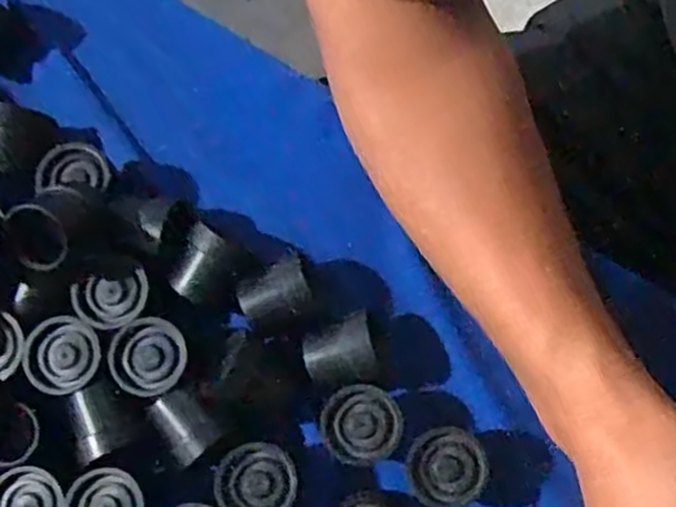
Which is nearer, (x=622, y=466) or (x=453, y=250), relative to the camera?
(x=622, y=466)

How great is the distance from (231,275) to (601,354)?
6.69 inches

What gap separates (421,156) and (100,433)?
0.19m

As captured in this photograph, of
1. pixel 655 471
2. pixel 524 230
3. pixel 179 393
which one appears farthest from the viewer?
pixel 179 393

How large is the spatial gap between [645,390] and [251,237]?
7.50 inches

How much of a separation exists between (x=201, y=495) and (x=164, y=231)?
12.2 cm

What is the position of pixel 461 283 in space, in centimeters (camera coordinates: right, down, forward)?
(5.2, 1.3, 30.8)

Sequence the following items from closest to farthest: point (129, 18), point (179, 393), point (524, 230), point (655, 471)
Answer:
1. point (655, 471)
2. point (524, 230)
3. point (179, 393)
4. point (129, 18)

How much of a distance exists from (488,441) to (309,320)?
0.334ft

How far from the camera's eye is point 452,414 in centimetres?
34.4

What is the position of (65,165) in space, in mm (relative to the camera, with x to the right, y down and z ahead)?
(-126, -40, 368)

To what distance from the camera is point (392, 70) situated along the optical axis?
316 mm

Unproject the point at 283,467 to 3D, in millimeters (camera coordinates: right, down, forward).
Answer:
(-24, 95, 323)

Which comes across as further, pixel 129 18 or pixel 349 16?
pixel 129 18

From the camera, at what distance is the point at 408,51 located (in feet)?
1.04

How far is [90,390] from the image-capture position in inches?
13.41

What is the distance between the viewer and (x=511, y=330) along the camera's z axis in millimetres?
294

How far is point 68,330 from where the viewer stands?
35.0 cm

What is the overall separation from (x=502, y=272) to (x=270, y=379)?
11.7cm

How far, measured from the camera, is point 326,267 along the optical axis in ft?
1.21

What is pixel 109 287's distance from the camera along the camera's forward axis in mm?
352

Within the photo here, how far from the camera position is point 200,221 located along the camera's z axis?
0.36 m
